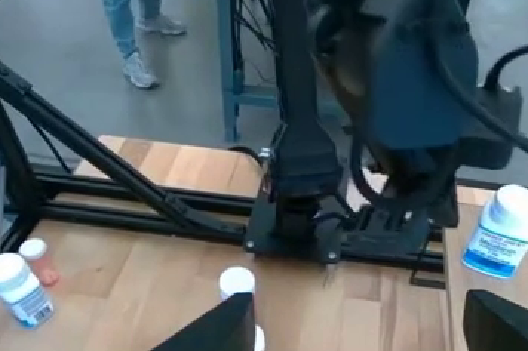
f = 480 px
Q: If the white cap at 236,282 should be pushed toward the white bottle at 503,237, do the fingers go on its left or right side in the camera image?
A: left
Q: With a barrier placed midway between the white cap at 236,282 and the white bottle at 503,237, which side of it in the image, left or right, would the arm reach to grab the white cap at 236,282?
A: left
